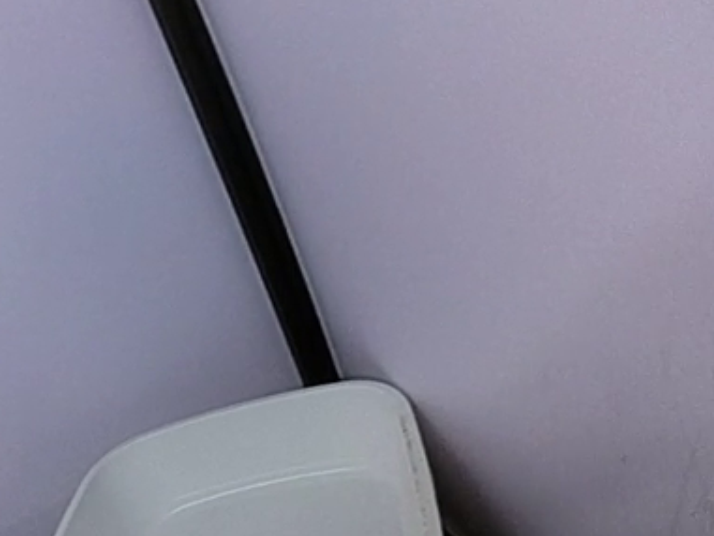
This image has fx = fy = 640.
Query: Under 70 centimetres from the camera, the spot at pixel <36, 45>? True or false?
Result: true
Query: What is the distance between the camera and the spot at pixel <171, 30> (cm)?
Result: 46.3 centimetres
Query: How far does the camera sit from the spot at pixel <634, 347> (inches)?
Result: 8.9 inches
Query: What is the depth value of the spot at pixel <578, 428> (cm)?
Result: 28.1 centimetres
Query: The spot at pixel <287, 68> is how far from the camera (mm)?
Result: 387 millimetres
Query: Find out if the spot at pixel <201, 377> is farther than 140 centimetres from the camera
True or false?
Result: false
